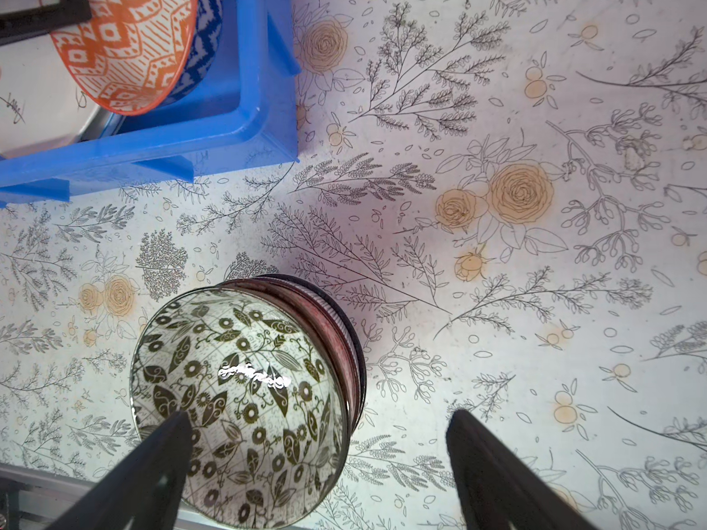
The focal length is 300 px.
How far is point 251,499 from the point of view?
16.2cm

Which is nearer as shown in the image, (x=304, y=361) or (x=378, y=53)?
(x=304, y=361)

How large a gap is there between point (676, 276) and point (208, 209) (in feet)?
1.097

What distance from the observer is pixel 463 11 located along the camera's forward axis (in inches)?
8.77

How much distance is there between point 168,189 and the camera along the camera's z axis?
26.8 cm

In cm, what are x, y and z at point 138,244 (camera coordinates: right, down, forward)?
(-21.1, -1.9, 27.5)

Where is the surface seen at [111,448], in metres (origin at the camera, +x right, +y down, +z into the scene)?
(-0.246, 0.175, 0.287)

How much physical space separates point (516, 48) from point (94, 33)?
278 mm

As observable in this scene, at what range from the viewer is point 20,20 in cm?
14.0

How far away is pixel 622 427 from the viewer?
0.214 metres

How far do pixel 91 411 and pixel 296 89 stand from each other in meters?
0.362

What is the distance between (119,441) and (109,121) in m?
0.286

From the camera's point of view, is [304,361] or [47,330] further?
[47,330]

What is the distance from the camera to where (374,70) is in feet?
0.767

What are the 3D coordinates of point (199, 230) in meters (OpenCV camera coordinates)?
(-0.142, -0.030, 0.264)

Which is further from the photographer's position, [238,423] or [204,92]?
[204,92]

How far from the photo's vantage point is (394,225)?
0.234 metres

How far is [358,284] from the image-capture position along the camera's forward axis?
0.240 m

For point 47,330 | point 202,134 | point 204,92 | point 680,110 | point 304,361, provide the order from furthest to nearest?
point 47,330 → point 204,92 → point 680,110 → point 304,361 → point 202,134

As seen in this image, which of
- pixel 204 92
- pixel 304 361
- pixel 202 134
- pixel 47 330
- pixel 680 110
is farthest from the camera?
pixel 47 330

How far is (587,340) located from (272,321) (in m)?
0.203

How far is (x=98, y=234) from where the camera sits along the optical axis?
0.284 metres
